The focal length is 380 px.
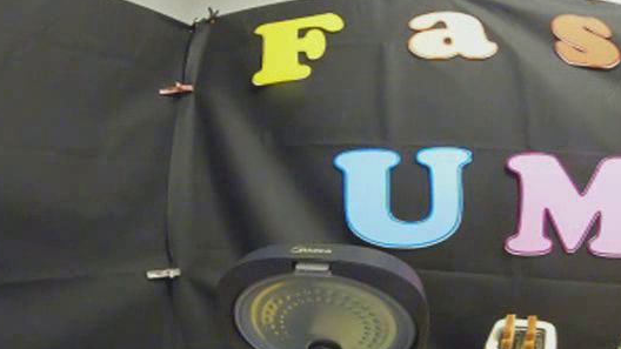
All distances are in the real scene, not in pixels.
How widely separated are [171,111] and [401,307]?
109.5cm

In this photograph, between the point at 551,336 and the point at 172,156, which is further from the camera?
the point at 172,156

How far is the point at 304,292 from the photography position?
385mm

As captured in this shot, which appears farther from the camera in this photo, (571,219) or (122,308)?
(122,308)

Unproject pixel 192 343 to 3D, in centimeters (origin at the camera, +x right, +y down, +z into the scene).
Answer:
(-41.5, 65.1, 112.5)

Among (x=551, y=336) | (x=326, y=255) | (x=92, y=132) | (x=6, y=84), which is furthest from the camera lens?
(x=92, y=132)

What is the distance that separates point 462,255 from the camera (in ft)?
2.789

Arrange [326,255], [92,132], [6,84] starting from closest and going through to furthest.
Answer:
1. [326,255]
2. [6,84]
3. [92,132]

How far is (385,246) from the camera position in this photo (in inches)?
35.72

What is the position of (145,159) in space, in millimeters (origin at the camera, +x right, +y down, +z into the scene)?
(-514, -70, 1099)

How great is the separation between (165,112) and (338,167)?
2.051 feet

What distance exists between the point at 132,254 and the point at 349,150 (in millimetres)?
733

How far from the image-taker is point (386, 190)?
0.917 m

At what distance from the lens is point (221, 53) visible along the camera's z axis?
1185 mm

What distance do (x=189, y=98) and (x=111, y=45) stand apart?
0.342m

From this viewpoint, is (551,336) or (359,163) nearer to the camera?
(551,336)

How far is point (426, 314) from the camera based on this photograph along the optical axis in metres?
0.341

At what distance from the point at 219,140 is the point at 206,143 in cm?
6.9

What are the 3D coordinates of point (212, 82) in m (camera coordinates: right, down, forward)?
(-0.318, -0.353, 1.184)

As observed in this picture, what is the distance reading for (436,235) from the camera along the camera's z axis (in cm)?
87.9

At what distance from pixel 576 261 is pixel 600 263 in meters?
0.068

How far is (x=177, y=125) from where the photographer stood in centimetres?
118.6

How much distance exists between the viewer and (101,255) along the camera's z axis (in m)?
0.940
